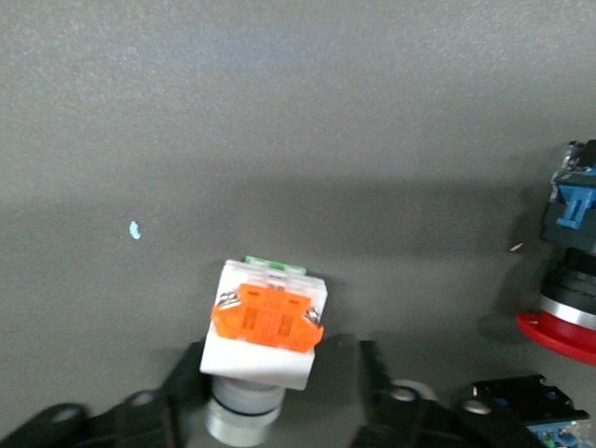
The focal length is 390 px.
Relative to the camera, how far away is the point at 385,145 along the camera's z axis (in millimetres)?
143

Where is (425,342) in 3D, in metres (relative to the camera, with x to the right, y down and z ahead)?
(0.054, 0.050, 0.163)

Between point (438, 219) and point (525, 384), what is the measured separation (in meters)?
0.08

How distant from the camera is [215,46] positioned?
5.25 inches

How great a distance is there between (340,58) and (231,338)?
4.01 inches

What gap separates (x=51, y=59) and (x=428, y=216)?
0.14m

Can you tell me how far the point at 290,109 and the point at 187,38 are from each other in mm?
41

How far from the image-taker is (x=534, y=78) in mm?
140

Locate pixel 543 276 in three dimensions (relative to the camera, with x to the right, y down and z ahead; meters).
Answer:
(0.102, 0.022, 0.158)

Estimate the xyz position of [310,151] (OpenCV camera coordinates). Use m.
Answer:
(0.004, -0.026, 0.143)

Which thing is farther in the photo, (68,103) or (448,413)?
(68,103)

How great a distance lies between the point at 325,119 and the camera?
0.14m

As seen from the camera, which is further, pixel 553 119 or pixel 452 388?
pixel 452 388

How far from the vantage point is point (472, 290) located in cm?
15.8

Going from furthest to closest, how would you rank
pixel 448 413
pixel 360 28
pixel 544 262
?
pixel 544 262, pixel 360 28, pixel 448 413

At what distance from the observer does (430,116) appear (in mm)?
142

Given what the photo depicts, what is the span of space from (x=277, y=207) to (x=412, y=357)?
86mm

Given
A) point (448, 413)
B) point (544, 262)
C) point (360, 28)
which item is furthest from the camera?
point (544, 262)

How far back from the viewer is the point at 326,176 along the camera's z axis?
0.14 meters

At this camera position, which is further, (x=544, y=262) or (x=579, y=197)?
(x=544, y=262)

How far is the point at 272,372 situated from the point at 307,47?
11.1cm

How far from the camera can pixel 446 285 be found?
0.16 meters

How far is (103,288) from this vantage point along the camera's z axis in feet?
0.49
